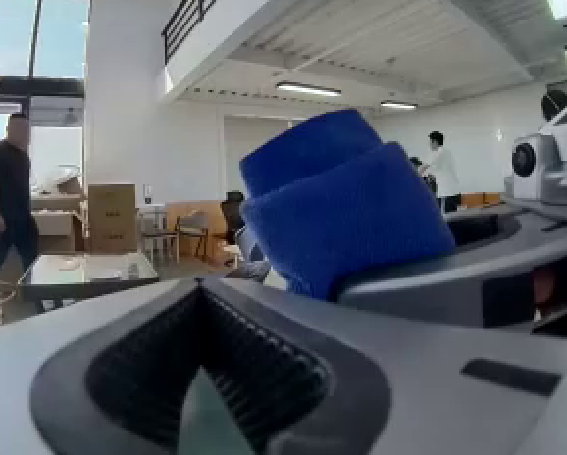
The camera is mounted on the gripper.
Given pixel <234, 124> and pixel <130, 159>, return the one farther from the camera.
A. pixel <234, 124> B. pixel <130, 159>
A. pixel <234, 124>
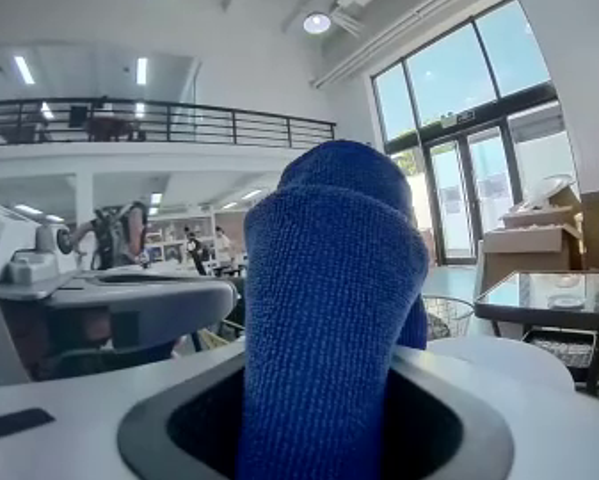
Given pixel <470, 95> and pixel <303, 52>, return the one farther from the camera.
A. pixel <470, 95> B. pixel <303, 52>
B. pixel <303, 52>
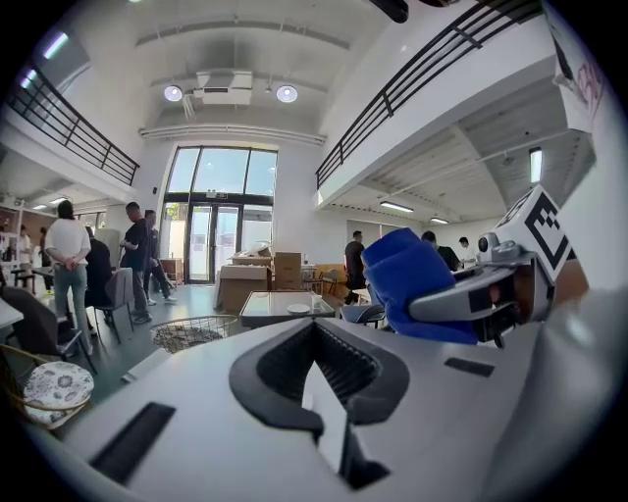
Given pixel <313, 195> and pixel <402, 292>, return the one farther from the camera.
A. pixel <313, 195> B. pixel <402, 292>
A. pixel <313, 195>
